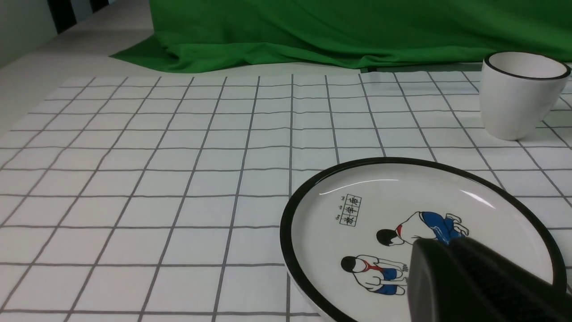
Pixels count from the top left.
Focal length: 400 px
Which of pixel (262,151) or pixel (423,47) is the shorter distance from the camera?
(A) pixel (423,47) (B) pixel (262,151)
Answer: (B) pixel (262,151)
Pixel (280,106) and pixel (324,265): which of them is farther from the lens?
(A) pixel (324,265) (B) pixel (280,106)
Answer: (B) pixel (280,106)
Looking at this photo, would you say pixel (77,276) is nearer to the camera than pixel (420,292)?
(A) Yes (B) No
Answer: (B) No
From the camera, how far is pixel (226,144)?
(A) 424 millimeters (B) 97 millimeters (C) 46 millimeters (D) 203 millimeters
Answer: (A) 424 millimeters
